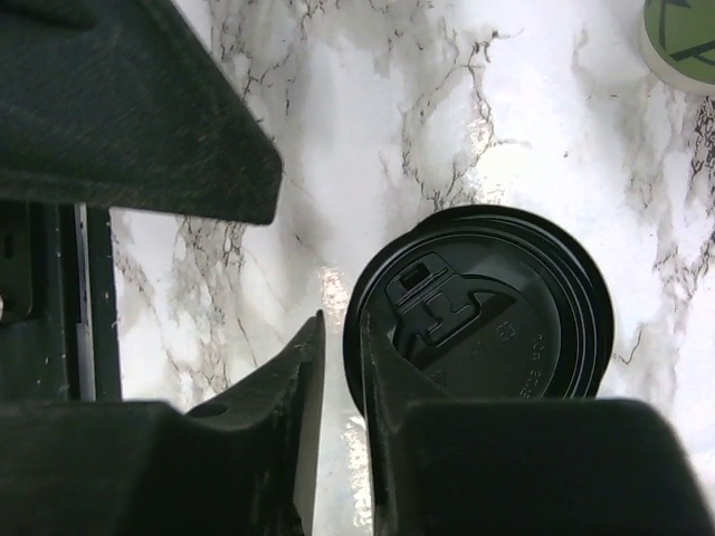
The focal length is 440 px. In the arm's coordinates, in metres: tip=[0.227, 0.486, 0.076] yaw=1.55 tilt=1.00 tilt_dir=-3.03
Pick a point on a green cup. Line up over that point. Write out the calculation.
Green cup: pixel (678, 27)
Spot straight below the gripper: (375, 326)
Error right in the image ≈ 0.121 m
Error up in the image ≈ 0.106 m
Image right, in the arm's axes = (cos(yaw), sin(yaw)) = (cos(1.55), sin(1.55)) = (0.021, 1.000)
Image up, in the arm's axes = (-sin(yaw), cos(yaw)) = (-1.000, 0.021)
Move = error right × image right + error up × image up = 0.121 × (0.021, 1.000) + 0.106 × (-1.000, 0.021) = (-0.103, 0.123) m
Goal = tip + move = (0.227, 0.486) + (-0.103, 0.123) = (0.124, 0.609) m
Distance to move = √((-0.103)² + 0.123²) = 0.160 m
Already lined up (within 0.02 m)? 0.160 ≥ 0.02, so no
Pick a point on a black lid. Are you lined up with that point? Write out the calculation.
Black lid: pixel (485, 296)
Spot straight below the gripper: (375, 326)
Error right in the image ≈ 0.049 m
Error up in the image ≈ 0.011 m
Image right, in the arm's axes = (cos(yaw), sin(yaw)) = (cos(1.55), sin(1.55)) = (0.021, 1.000)
Image up, in the arm's axes = (-sin(yaw), cos(yaw)) = (-1.000, 0.021)
Move = error right × image right + error up × image up = 0.049 × (0.021, 1.000) + 0.011 × (-1.000, 0.021) = (-0.010, 0.049) m
Goal = tip + move = (0.227, 0.486) + (-0.010, 0.049) = (0.217, 0.535) m
Distance to move = √((-0.010)² + 0.049²) = 0.050 m
Lined up (within 0.02 m)? 0.050 ≥ 0.02, so no
